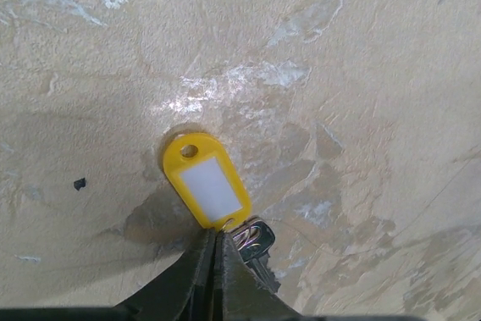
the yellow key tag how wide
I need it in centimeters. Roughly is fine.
2 cm, roughly.

